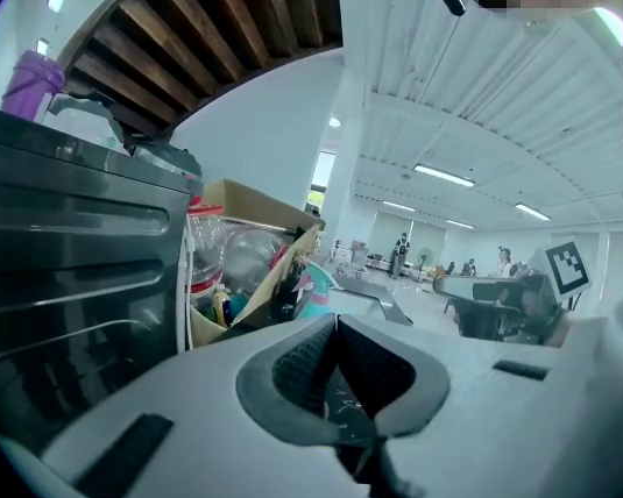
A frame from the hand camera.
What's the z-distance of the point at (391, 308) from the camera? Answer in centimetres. 70.0 centimetres
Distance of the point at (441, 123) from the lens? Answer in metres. 1.433 metres
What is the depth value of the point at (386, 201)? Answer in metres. 4.065 metres
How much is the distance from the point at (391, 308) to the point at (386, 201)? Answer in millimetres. 3969 millimetres
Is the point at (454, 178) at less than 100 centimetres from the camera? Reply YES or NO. NO
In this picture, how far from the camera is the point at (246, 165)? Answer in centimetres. 129.0 centimetres
